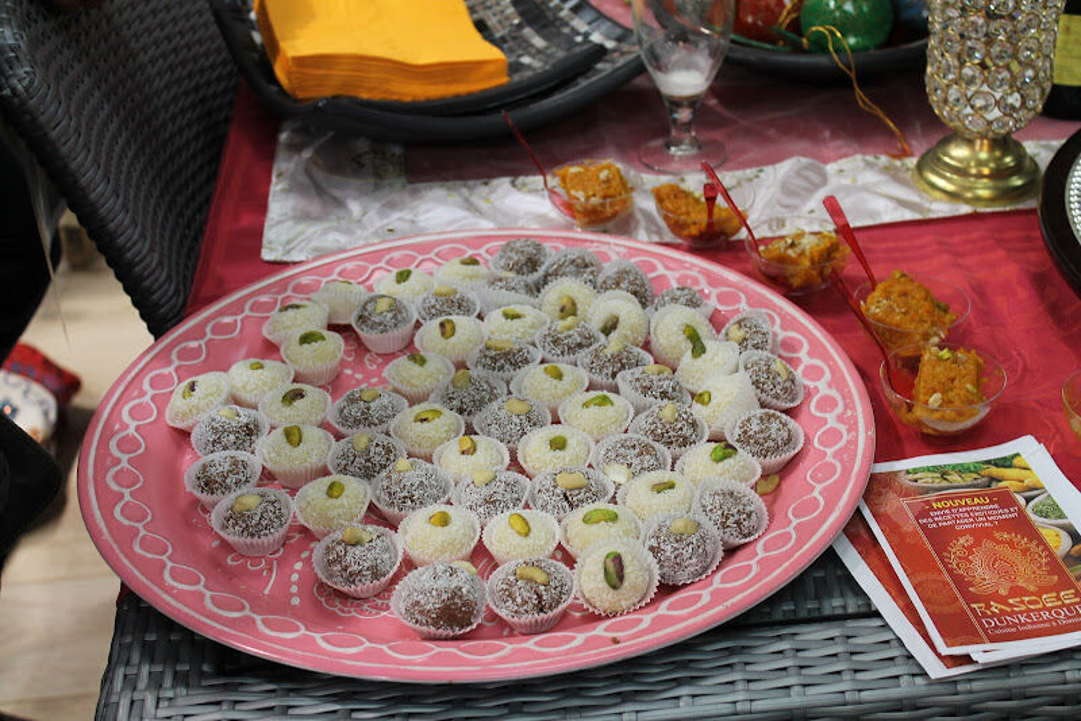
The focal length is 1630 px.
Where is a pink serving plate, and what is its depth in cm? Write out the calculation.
Pixel: (365, 629)
Opposite edges: (84, 511), (868, 467)
Apparent size = sqrt((868 - 84)**2 + (511 - 467)**2) = 785 px
Actual size ~ 38.2 cm
Depth = focal length * actual size / apparent size = 1630 * 38.2 / 785 = 79.3 cm
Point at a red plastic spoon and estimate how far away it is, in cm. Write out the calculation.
Pixel: (858, 312)
Opposite edges: (834, 270), (910, 397)
Apparent size = sqrt((910 - 834)**2 + (397 - 270)**2) = 148 px
Actual size ~ 7.9 cm
Depth = focal length * actual size / apparent size = 1630 * 7.9 / 148 = 87.0 cm
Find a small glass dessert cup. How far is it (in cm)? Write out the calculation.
Pixel: (935, 405)
Opposite edges: (883, 389), (999, 396)
Apparent size = sqrt((999 - 883)**2 + (396 - 389)**2) = 116 px
Actual size ~ 6.0 cm
Depth = focal length * actual size / apparent size = 1630 * 6.0 / 116 = 84.3 cm
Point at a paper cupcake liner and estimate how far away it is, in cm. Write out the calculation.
Pixel: (429, 631)
Opposite edges: (391, 602), (483, 616)
Apparent size = sqrt((483 - 391)**2 + (616 - 602)**2) = 93 px
Actual size ~ 4.4 cm
Depth = focal length * actual size / apparent size = 1630 * 4.4 / 93 = 77.1 cm
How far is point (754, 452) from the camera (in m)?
0.823
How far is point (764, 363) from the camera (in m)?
0.866
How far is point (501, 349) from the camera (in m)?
0.896
